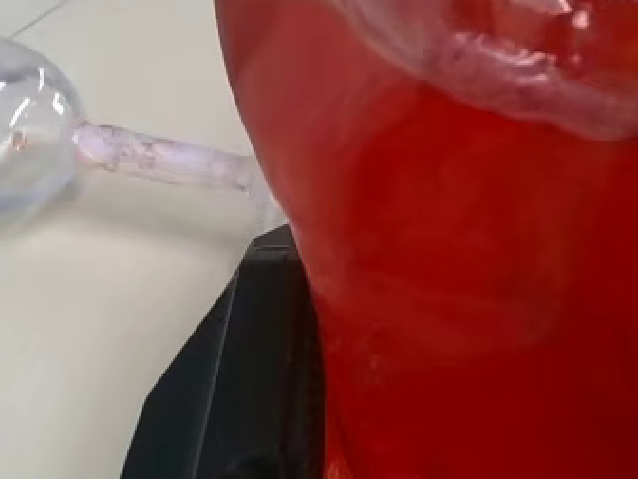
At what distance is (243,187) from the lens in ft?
0.900

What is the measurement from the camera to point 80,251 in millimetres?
277

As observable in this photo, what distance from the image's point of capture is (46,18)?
45.2 cm

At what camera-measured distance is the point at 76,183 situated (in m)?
0.308

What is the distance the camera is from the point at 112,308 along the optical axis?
0.843 ft

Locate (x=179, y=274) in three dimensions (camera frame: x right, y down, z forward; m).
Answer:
(-0.050, 0.012, 0.272)

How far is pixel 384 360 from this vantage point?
6.7cm

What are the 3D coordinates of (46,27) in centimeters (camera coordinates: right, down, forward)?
(-16.3, -12.7, 44.1)

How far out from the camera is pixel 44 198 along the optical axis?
0.946 feet

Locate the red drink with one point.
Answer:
(517,286)

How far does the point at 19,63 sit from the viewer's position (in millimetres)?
272
